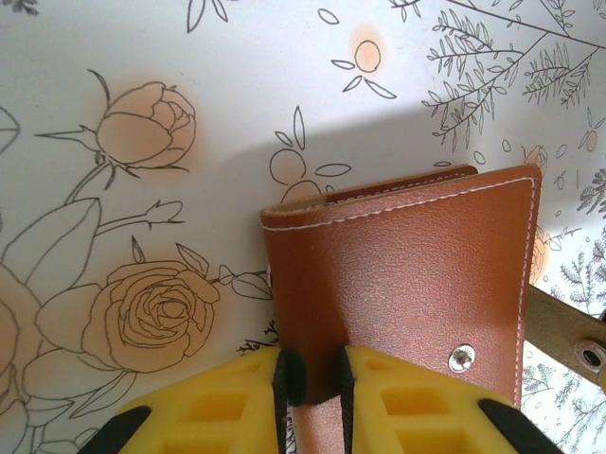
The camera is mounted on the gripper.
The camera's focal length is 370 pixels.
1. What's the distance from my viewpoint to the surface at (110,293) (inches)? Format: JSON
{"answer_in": 3.0}
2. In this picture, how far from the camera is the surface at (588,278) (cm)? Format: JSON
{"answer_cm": 19.0}
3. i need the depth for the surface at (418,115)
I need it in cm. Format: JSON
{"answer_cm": 10.9}
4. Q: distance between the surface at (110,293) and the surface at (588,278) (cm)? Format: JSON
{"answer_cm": 22.0}
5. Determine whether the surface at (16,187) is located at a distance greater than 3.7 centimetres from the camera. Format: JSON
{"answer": true}
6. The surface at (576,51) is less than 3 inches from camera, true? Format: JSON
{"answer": false}
